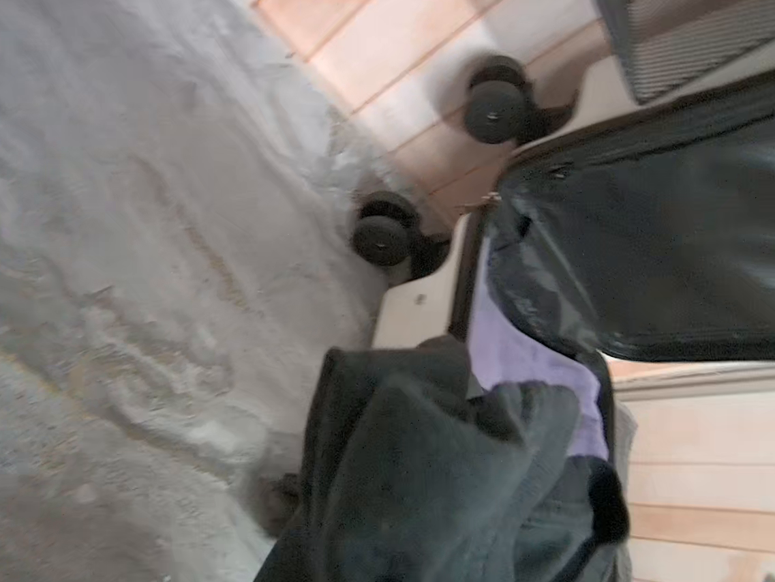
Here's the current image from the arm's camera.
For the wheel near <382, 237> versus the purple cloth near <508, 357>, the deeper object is the purple cloth.
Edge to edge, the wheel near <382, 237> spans 5.7 centimetres.
